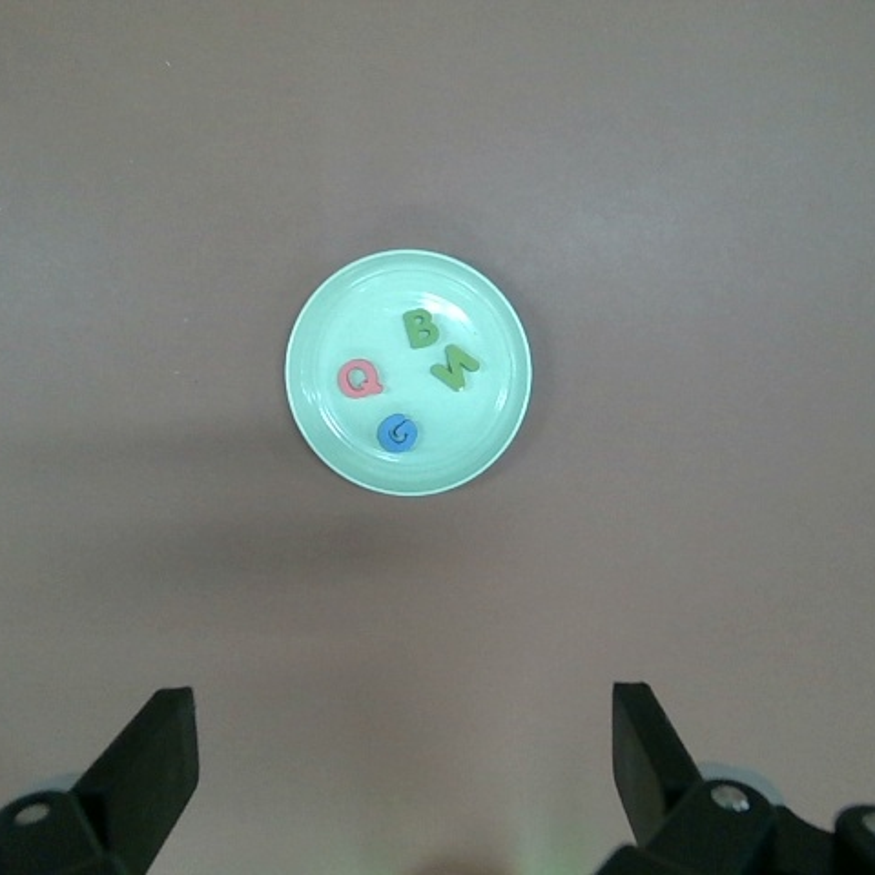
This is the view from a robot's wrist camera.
Please report the left/right offset of the green letter @ (x=460, y=363) from the gripper. I need it in cm.
2.3 cm right.
How much reach is still needed along the approach axis to get level with the green letter @ (x=460, y=363)? I need it in cm.
Approximately 43.0 cm.
In the image, to point at the green letter @ (x=460, y=363), up or down for the end effector?
Up.
